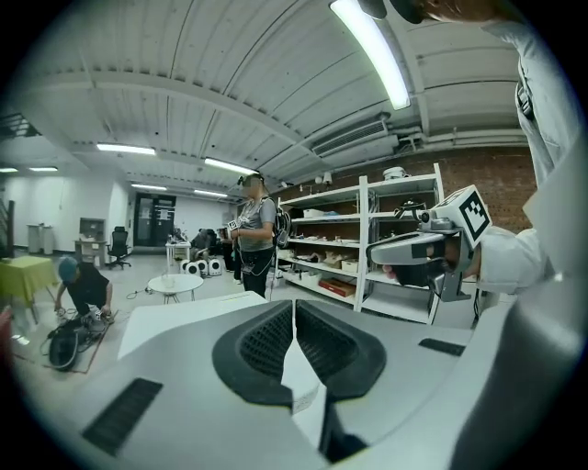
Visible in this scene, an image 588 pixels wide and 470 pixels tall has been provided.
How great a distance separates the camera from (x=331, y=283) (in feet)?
8.605

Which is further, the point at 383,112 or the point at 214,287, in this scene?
the point at 214,287

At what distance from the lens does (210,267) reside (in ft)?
10.858

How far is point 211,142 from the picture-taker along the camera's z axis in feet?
8.006

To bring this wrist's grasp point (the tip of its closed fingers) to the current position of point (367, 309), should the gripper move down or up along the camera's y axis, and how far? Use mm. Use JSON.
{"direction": "down", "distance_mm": 1276}

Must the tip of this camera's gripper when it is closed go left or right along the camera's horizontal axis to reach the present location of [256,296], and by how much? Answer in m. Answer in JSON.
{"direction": "left", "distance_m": 0.222}

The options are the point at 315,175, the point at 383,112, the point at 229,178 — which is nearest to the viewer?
the point at 383,112

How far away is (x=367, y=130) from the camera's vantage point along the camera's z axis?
1788mm

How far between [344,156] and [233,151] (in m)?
2.452

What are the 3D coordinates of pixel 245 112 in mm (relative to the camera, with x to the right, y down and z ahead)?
(-705, -1693, 1622)

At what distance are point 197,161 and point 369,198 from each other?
407.1 cm

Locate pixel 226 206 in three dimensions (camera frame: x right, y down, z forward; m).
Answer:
(-3.273, -1.103, 6.320)

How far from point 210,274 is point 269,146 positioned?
3.485 metres

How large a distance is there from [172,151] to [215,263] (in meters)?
3.079

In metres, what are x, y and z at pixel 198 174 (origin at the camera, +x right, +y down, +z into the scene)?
(-3.176, -1.803, 3.965)

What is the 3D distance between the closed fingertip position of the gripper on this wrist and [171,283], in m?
1.464

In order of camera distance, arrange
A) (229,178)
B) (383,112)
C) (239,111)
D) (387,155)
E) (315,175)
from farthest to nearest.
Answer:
1. (229,178)
2. (315,175)
3. (387,155)
4. (239,111)
5. (383,112)

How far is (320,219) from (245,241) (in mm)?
1581

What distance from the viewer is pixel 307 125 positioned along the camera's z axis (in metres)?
2.108

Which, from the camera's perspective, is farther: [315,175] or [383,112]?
[315,175]

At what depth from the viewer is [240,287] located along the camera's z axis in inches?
112.53

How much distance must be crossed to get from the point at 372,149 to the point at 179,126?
11.563 feet

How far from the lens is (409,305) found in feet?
5.416

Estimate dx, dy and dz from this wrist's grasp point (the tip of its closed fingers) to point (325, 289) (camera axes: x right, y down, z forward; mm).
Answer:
(597, 1127, 2443)

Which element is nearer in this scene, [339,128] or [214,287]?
[339,128]

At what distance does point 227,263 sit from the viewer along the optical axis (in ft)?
12.943

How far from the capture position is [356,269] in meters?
1.997
